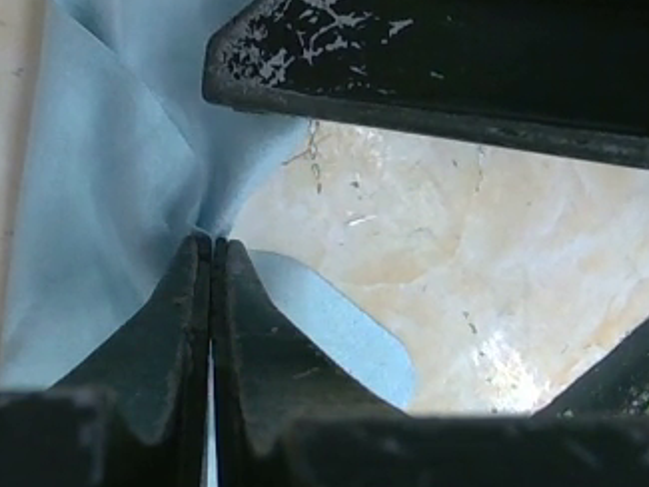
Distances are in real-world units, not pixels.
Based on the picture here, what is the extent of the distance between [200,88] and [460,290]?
3.13 inches

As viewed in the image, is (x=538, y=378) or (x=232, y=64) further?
(x=538, y=378)

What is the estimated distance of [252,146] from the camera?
0.161 meters

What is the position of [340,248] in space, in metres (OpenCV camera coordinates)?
(0.003, 0.001, 0.178)

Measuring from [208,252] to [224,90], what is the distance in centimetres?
2.9

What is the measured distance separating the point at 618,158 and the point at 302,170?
0.073 m

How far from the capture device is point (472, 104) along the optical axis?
124mm

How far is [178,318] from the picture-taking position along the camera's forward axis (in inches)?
4.08

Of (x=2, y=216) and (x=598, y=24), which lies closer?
(x=598, y=24)

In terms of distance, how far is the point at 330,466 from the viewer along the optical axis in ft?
0.110

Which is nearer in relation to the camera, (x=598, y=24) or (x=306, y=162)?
(x=598, y=24)

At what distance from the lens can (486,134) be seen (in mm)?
120

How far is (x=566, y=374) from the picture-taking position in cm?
21.0

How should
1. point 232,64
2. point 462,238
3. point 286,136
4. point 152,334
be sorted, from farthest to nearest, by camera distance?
point 462,238 > point 286,136 > point 232,64 > point 152,334

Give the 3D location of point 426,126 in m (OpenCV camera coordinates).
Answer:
(0.016, -0.018, 0.125)

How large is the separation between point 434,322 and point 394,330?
10 millimetres

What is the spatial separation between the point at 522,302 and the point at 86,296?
4.14 inches

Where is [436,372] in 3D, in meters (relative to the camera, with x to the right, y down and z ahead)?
(0.026, 0.030, 0.195)

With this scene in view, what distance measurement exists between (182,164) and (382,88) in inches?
1.89

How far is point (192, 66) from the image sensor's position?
0.505 feet

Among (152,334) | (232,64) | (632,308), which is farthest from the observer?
(632,308)

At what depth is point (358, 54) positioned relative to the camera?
129 mm

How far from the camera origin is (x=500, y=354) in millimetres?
201
